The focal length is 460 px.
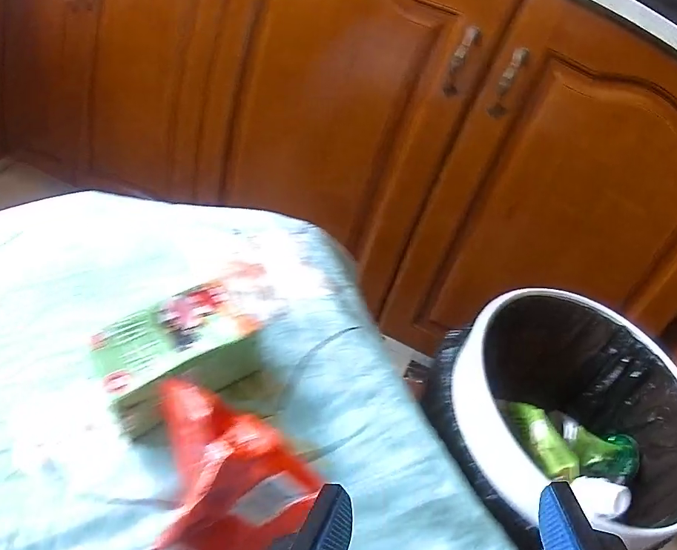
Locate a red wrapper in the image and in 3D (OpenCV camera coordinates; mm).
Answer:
(231, 471), at (-41, 68, 153)

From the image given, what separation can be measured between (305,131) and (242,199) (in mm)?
194

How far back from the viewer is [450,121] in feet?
2.027

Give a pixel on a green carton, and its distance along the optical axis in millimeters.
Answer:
[179,344], 221 millimeters

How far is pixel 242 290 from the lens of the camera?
0.295 metres

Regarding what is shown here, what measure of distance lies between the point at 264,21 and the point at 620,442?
733 millimetres

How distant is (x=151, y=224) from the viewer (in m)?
0.334

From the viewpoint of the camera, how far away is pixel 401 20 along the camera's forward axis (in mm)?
569

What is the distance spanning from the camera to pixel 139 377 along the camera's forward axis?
20.0cm

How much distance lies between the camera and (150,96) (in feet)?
2.661

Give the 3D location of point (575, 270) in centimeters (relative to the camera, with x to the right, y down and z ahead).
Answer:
(35.8, -1.9, 64.2)

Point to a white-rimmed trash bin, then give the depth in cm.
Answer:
(464, 388), 24.2 cm

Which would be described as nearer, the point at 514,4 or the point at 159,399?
the point at 159,399

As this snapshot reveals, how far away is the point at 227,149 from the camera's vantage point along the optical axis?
0.801m

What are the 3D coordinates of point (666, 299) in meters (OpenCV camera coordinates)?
(0.503, 0.016, 0.588)

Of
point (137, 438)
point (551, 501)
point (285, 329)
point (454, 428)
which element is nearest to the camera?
point (551, 501)

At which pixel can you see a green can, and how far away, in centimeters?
[612, 452], 28.5 centimeters

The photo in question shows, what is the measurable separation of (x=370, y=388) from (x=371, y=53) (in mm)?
528

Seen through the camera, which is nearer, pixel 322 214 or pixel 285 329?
pixel 285 329

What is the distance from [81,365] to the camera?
0.231 meters

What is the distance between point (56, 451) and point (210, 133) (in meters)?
0.703
